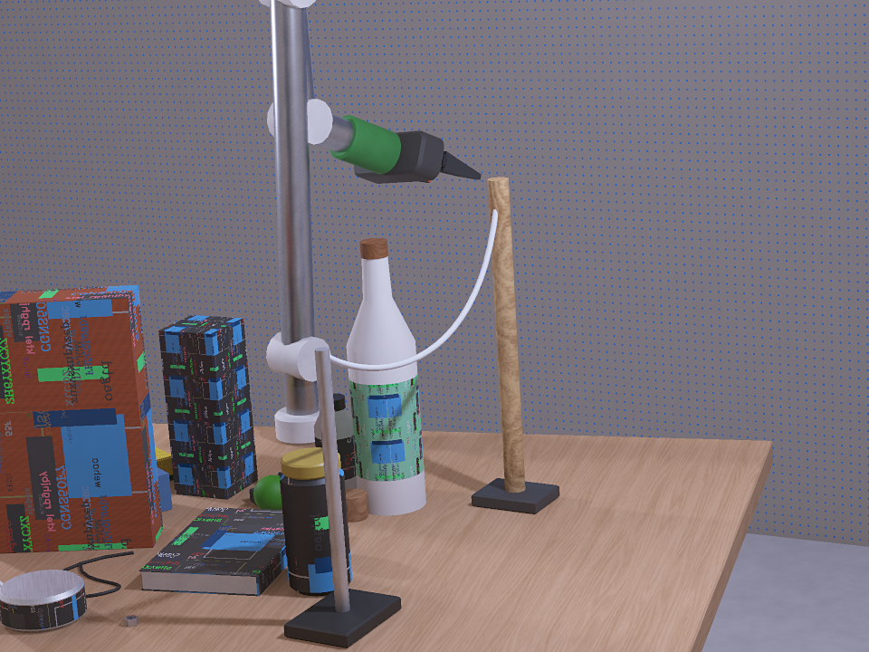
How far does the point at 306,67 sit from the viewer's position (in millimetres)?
2373

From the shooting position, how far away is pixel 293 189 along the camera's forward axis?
2386 millimetres

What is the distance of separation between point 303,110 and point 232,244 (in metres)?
2.594

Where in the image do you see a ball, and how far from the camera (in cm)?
(268, 493), 218.9 cm

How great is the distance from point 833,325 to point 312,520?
2.541 m

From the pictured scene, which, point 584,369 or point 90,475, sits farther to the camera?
point 584,369

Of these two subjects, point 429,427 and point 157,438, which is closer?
point 157,438

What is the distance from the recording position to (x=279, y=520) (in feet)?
6.972

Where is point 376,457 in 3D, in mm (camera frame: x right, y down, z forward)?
(-64, 144, 2166)

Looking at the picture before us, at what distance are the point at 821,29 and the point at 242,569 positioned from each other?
2509mm

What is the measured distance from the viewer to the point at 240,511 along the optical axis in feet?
7.090

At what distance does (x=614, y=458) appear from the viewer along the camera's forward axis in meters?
2.321

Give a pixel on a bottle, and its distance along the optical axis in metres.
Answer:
(385,395), 2.146 metres

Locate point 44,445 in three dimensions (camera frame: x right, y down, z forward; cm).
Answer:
(-41.4, 12.7, 210.6)

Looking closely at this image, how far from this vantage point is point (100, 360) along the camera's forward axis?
2.079m

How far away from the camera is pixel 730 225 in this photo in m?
4.327

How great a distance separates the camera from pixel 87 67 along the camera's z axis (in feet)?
16.440

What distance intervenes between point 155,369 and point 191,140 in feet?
2.074

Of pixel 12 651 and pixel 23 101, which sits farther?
pixel 23 101
